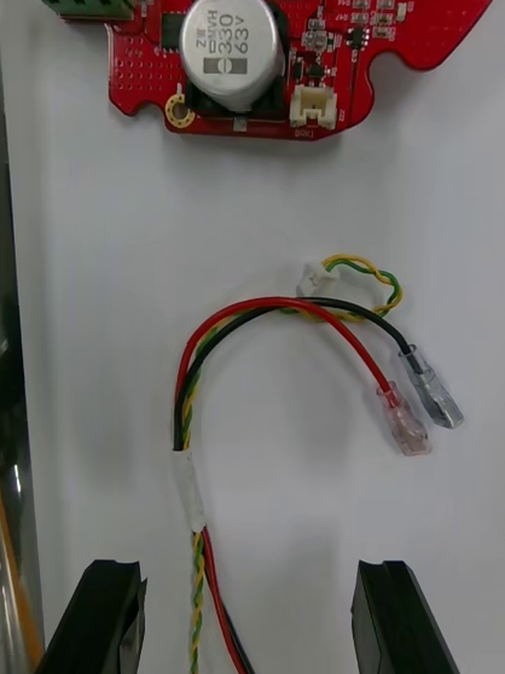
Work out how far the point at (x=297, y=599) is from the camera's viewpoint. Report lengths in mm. Roughly 135 mm
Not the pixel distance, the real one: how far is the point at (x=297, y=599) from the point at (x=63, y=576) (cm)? Roughly 6.6 cm
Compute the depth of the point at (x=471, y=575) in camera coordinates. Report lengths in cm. Roughly 13.5 cm
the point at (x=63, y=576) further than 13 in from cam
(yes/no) No
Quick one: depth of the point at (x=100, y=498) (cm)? Roughly 12.4 cm
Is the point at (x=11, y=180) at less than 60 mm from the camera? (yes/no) No
